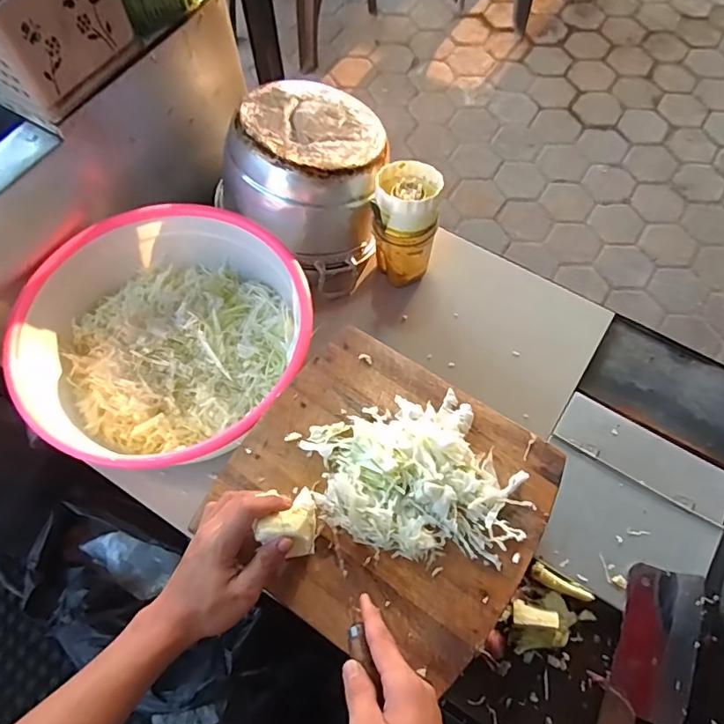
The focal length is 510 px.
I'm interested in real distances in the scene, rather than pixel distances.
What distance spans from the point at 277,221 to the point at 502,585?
53.3cm

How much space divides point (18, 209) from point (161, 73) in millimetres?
248

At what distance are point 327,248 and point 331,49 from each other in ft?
7.126

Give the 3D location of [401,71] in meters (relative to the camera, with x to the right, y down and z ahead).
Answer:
(0.188, -1.319, 2.456)

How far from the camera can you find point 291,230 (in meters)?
0.721

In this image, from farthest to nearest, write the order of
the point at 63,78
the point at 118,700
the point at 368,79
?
the point at 368,79 → the point at 63,78 → the point at 118,700

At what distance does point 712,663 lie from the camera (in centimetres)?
54.2

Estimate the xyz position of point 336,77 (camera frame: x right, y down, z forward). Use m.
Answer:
(-0.109, -1.267, 2.410)

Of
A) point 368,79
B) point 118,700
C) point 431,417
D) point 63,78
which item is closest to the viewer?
point 118,700

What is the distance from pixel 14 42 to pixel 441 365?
58.5 cm

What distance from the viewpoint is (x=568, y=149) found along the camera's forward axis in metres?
2.223

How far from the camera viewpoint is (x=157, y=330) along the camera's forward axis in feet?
2.218

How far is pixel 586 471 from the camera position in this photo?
648mm

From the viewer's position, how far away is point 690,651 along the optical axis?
1.804 feet

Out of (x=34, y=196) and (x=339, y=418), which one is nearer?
(x=339, y=418)

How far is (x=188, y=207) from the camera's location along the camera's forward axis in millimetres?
701

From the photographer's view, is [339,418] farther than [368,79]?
No

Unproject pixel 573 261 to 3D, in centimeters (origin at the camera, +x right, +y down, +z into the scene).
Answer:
(81.2, -37.5, 195.9)

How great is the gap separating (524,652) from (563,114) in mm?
2369

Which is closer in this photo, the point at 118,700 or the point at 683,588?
the point at 118,700

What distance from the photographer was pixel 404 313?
2.530ft

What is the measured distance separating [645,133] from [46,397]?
2.527m

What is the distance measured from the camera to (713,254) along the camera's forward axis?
6.464ft
